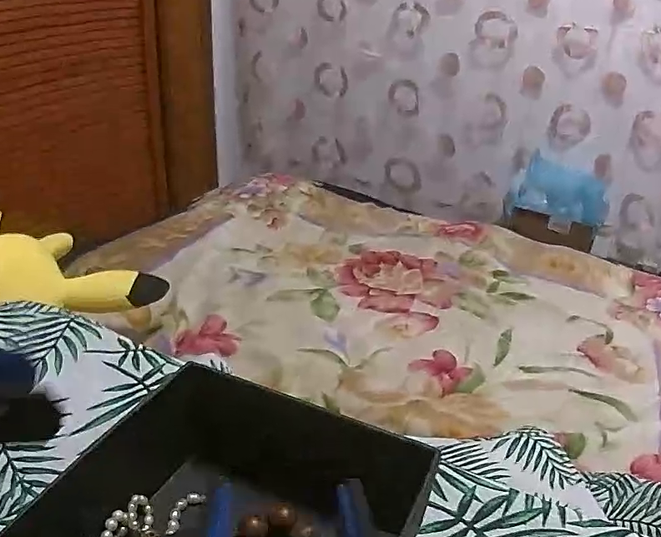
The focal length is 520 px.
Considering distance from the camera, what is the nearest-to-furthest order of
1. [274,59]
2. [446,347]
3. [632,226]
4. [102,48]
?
[446,347], [102,48], [632,226], [274,59]

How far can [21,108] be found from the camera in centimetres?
89.8

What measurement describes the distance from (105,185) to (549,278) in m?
1.072

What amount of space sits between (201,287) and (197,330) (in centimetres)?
13.9

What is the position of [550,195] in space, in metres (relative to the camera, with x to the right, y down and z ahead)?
(0.807, -0.297, 1.772)

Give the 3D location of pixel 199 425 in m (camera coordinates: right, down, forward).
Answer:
(-0.065, 0.077, 0.242)

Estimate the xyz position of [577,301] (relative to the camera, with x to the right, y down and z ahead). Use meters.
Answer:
(0.540, 0.052, 1.036)

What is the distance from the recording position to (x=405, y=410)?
0.681m

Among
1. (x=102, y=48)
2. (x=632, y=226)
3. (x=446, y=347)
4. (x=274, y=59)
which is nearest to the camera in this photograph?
(x=446, y=347)

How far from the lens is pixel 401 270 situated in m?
1.114

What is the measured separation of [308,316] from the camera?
3.012 feet

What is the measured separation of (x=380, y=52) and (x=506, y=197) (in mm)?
743

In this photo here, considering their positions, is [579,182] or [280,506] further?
[579,182]

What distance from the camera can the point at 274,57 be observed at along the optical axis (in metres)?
2.104

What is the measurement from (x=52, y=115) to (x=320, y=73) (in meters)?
1.293

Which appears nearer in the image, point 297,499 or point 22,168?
point 297,499

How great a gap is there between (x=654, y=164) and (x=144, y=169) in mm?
1703

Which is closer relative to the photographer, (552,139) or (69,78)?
(69,78)

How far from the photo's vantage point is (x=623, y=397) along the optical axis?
748 mm

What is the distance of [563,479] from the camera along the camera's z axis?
1.557 ft

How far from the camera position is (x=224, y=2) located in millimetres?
2079

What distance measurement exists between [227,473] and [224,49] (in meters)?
2.280

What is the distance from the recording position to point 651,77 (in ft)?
4.946
